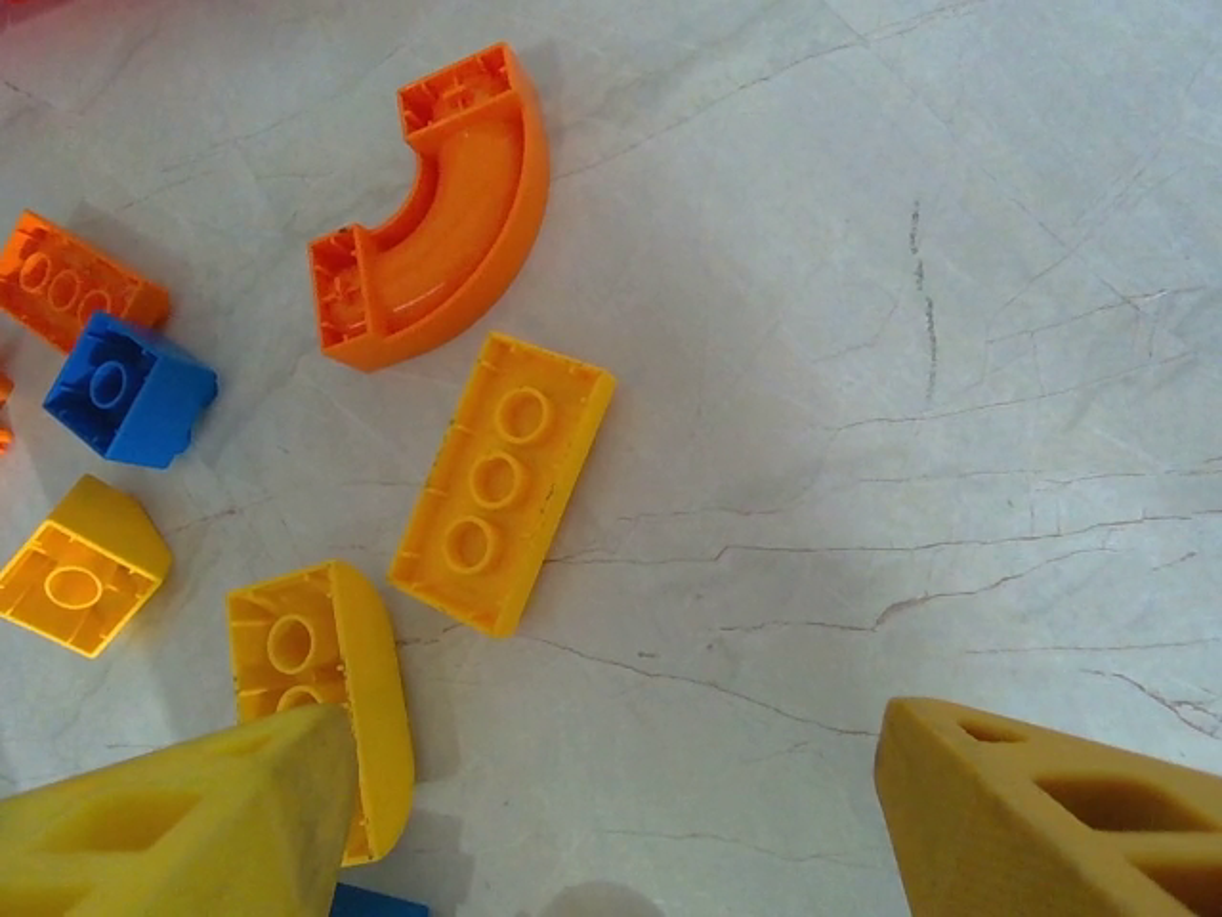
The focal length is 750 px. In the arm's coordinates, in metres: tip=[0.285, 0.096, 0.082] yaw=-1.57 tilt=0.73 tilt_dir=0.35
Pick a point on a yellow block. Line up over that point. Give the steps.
Yellow block: pixel (482, 530)
Going straight down, the gripper lands at: (713, 694)
Offset right in the picture ≈ -0.050 m
Offset up in the picture ≈ 0.036 m
Picture right, in the arm's axes = (cos(yaw), sin(yaw)) = (cos(-1.57), sin(-1.57)) = (0.001, -1.000)
Picture up, in the arm's axes = (-sin(yaw), cos(yaw)) = (1.000, 0.001)
Move = offset right × picture right + offset up × picture up = -0.050 × (0.001, -1.000) + 0.036 × (1.000, 0.001) = (0.036, 0.050) m
Goal = tip + move = (0.285, 0.096) + (0.036, 0.050) = (0.321, 0.146) m
Length of the move = √(0.036² + 0.050²) = 0.062 m
Lined up before the move (within 0.02 m)? 0.062 ≥ 0.02, so no
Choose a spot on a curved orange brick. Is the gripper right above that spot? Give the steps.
Curved orange brick: pixel (405, 285)
Going straight down, the gripper lands at: (713, 694)
Offset right in the picture ≈ -0.071 m
Offset up in the picture ≈ 0.098 m
Picture right, in the arm's axes = (cos(yaw), sin(yaw)) = (cos(-1.57), sin(-1.57)) = (0.001, -1.000)
Picture up, in the arm's axes = (-sin(yaw), cos(yaw)) = (1.000, 0.001)
Move = offset right × picture right + offset up × picture up = -0.071 × (0.001, -1.000) + 0.098 × (1.000, 0.001) = (0.098, 0.071) m
Goal = tip + move = (0.285, 0.096) + (0.098, 0.071) = (0.383, 0.167) m
Length of the move = √(0.098² + 0.071²) = 0.121 m
Lined up (within 0.02 m)? 0.121 ≥ 0.02, so no
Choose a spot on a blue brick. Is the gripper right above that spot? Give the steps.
Blue brick: pixel (128, 390)
Going straight down, the gripper lands at: (713, 694)
Offset right in the picture ≈ -0.151 m
Offset up in the picture ≈ 0.077 m
Picture right, in the arm's axes = (cos(yaw), sin(yaw)) = (cos(-1.57), sin(-1.57)) = (0.001, -1.000)
Picture up, in the arm's axes = (-sin(yaw), cos(yaw)) = (1.000, 0.001)
Move = offset right × picture right + offset up × picture up = -0.151 × (0.001, -1.000) + 0.077 × (1.000, 0.001) = (0.077, 0.151) m
Goal = tip + move = (0.285, 0.096) + (0.077, 0.151) = (0.362, 0.247) m
Length of the move = √(0.077² + 0.151²) = 0.169 m
Lined up (within 0.02 m)? 0.169 ≥ 0.02, so no
